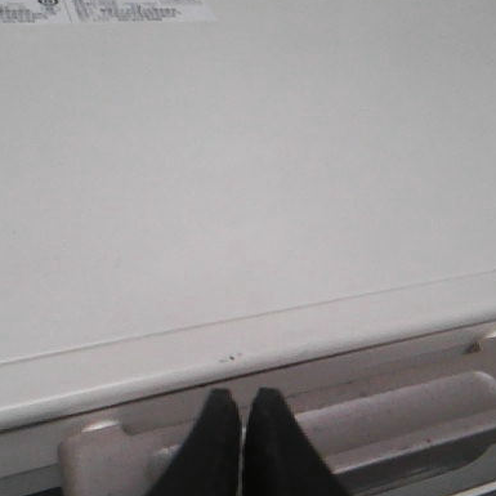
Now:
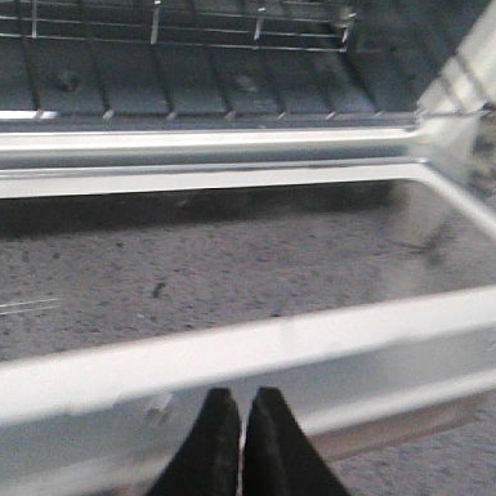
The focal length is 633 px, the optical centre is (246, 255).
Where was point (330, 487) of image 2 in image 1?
on the gripper
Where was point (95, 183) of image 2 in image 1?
out of view
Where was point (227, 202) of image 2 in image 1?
out of view
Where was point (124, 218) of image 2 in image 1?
out of view
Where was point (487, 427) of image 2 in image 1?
out of view
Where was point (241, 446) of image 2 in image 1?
on the gripper
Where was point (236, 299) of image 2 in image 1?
out of view
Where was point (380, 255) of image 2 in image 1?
out of view
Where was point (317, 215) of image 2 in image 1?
out of view
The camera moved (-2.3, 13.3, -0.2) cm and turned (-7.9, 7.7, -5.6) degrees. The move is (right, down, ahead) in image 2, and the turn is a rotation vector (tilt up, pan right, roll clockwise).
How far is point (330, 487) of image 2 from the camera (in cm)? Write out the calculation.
In image 1: it moves with the camera, so can't triangulate
Depth by eye ≈ 8.0 cm
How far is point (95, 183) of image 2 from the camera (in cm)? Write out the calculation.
In image 1: out of view, so can't triangulate
Depth by eye ≈ 26.8 cm
